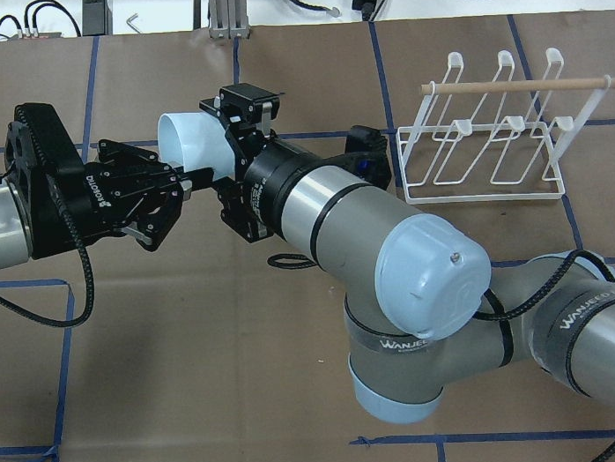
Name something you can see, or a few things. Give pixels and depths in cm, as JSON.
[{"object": "aluminium frame post", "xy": [228, 20], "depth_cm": 103.7}, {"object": "black power adapter", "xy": [97, 22], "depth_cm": 118.9}]
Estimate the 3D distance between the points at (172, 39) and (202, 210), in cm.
35.7
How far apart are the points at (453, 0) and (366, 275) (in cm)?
99.0
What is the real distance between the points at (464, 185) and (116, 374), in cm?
58.0
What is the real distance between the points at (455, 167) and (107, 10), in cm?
73.8
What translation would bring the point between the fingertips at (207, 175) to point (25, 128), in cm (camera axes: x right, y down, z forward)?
-13.4, -1.1, -13.6
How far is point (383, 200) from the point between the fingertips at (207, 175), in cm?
21.4
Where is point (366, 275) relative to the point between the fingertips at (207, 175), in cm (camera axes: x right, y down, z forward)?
11.5, 10.1, -18.0
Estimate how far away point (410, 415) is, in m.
0.509
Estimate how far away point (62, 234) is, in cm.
51.6
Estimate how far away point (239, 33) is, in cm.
105.4
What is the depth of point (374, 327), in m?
0.450
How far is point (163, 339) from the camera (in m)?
0.850
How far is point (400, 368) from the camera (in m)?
0.470
